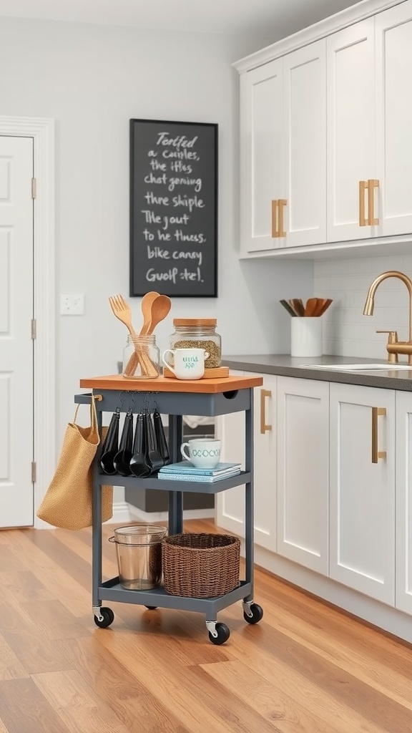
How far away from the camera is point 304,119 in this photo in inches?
163

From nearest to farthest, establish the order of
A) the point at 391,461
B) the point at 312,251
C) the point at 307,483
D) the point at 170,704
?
the point at 170,704
the point at 391,461
the point at 307,483
the point at 312,251

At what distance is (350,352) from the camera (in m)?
4.52

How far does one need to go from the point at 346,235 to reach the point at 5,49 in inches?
76.5

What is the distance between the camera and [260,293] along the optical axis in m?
5.02

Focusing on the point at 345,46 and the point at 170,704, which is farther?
the point at 345,46

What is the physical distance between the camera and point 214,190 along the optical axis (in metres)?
4.84

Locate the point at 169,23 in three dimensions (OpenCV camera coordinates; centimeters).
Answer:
(-18, -170, 465)

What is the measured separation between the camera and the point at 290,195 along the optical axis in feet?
14.1

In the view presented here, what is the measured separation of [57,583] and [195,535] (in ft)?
2.43

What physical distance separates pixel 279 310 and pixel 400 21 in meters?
1.92

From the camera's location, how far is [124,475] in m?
3.06

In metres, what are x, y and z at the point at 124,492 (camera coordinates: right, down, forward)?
(-0.42, 0.65, 4.85)

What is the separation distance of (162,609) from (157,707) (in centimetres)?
89

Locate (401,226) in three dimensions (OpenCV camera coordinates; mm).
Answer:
(728, -520, 3486)

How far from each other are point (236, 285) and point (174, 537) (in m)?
2.04

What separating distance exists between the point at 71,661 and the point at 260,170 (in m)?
2.66

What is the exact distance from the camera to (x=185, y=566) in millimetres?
2986

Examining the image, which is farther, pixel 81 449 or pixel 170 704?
pixel 81 449

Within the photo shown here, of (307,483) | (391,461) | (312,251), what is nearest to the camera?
(391,461)

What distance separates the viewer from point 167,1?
14.1 feet

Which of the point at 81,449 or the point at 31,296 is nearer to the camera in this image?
the point at 81,449

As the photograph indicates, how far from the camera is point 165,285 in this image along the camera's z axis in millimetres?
4766
